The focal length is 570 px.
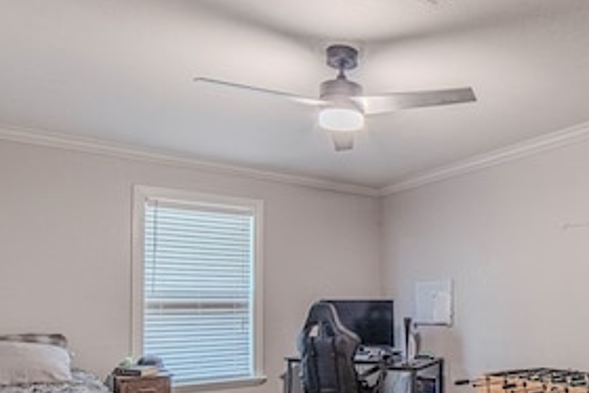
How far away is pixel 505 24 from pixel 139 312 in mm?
3654

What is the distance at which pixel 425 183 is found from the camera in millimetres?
5340

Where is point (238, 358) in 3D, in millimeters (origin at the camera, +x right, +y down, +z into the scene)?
(-467, 1474, 5239)

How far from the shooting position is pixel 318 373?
4.60m

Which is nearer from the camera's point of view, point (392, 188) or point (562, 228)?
point (562, 228)

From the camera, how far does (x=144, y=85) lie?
11.9 ft

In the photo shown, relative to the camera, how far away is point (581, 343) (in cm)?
349

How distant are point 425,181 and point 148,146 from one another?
236 cm

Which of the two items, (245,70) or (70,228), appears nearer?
(245,70)

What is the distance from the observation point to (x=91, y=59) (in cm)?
335

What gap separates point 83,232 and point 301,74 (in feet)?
8.12

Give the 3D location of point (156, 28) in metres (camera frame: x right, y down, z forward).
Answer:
(-0.56, -0.72, 2.91)

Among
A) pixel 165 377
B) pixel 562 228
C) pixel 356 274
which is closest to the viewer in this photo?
pixel 562 228

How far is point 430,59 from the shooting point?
2.92m

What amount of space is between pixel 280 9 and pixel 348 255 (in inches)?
139

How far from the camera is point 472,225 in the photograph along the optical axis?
4.66 meters

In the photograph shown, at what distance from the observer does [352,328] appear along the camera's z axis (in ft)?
17.0

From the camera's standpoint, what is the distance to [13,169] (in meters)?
4.76

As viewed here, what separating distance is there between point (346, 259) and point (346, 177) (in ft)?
2.72

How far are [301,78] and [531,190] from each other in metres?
1.98

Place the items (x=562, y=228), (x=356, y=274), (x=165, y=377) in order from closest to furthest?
(x=562, y=228) < (x=165, y=377) < (x=356, y=274)

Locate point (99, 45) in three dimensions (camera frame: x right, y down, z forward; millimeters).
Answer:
(-863, -688, 3155)

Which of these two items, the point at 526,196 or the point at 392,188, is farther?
the point at 392,188
